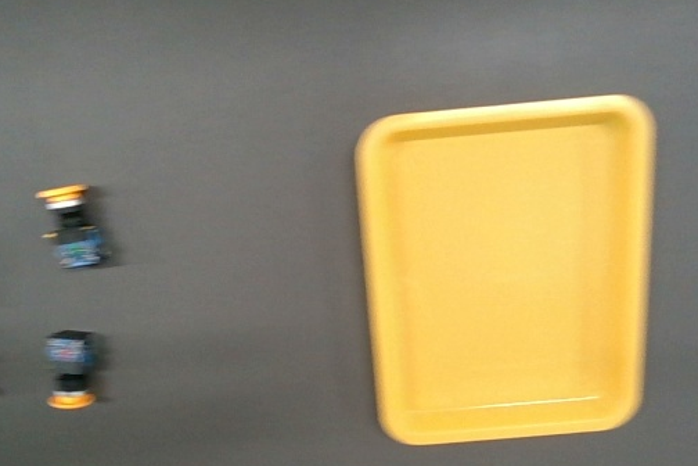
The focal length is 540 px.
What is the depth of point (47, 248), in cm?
55.5
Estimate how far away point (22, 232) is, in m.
0.551
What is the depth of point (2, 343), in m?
0.585
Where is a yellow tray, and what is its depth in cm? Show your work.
Location: (507, 212)
Opposite edges: (501, 106), (529, 435)
Span in pixels = sqrt((529 - 501)^2 + (435 - 106)^2) = 330 px
Real span ≈ 33.3 cm
Depth = focal length * real span / span in pixels = 540 * 33.3 / 330 = 54.5 cm
